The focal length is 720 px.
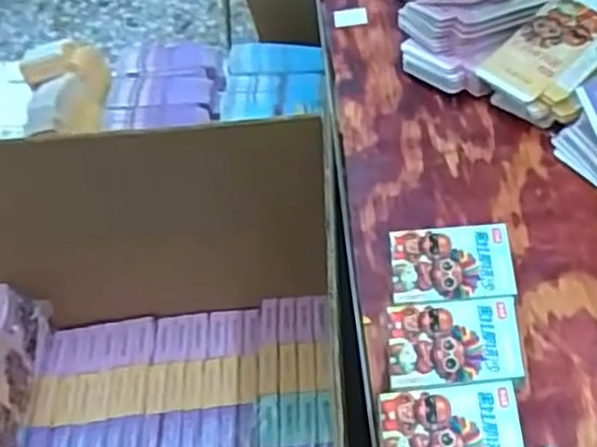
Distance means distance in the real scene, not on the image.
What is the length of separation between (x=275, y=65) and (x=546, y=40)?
457 mm

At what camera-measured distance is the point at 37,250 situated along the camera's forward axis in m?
0.859

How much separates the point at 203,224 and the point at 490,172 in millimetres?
336

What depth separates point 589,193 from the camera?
564 millimetres

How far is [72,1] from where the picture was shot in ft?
6.212

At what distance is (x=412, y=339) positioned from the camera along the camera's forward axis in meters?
0.496

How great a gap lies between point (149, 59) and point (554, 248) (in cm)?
67.3

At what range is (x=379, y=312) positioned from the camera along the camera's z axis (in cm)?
54.2

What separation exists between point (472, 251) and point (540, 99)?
0.163 m

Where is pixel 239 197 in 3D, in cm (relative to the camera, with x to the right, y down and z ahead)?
(-5.6, -2.5, 75.6)

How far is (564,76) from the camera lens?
598 millimetres

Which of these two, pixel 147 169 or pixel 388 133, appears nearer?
pixel 388 133

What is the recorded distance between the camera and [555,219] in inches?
22.02

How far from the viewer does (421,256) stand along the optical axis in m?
0.535

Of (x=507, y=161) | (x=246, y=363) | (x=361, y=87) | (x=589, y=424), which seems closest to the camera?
(x=589, y=424)

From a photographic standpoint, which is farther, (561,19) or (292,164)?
(292,164)

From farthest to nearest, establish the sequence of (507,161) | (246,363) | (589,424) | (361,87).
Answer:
1. (246,363)
2. (361,87)
3. (507,161)
4. (589,424)

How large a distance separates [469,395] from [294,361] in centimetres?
44.0

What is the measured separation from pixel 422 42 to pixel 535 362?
0.322 m

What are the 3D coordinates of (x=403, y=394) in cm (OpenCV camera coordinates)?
(7.1, 11.6, 47.4)

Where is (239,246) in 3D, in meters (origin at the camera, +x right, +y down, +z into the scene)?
(-0.063, 0.026, 0.845)

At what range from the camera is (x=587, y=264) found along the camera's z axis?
0.527 meters
